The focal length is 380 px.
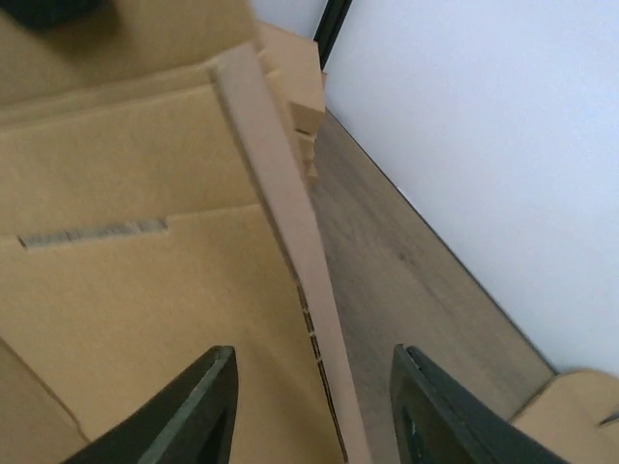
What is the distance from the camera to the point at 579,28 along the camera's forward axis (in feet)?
1.330

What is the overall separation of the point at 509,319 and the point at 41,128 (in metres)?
0.583

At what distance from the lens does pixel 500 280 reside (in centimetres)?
52.9

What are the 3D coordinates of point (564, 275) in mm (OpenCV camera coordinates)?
(318, 53, 463)

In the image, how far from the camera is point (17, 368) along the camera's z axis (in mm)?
145

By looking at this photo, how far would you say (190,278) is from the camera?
0.339ft

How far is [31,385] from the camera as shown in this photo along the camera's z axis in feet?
0.493

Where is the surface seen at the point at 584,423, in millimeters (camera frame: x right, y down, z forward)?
(307, 213, 414)

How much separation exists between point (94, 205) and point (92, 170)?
1.0 cm

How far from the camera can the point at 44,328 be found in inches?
5.03

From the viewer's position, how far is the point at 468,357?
42.8 centimetres

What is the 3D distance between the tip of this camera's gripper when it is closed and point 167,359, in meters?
0.057

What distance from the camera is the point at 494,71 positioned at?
0.483 meters

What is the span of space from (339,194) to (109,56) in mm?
483

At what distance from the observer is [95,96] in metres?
0.076

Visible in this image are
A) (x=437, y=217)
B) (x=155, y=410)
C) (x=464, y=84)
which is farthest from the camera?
(x=437, y=217)

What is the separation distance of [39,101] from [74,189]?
22 mm

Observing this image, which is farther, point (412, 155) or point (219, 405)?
point (412, 155)

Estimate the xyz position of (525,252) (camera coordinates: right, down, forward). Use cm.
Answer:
(28.8, 2.8, 49.4)

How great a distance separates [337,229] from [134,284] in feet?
1.299

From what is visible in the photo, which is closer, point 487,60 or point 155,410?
point 155,410

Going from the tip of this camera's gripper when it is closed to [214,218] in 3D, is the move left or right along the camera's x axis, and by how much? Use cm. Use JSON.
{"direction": "left", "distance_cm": 2.4}

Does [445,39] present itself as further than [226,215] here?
Yes

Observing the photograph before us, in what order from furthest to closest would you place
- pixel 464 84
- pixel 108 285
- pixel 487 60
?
pixel 464 84 > pixel 487 60 > pixel 108 285

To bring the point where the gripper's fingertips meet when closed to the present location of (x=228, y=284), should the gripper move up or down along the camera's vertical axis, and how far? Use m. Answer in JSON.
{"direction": "up", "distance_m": 0.020}

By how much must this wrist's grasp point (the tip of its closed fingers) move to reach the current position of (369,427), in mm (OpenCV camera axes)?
(53, 138, 235)

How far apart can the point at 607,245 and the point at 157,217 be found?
500 millimetres
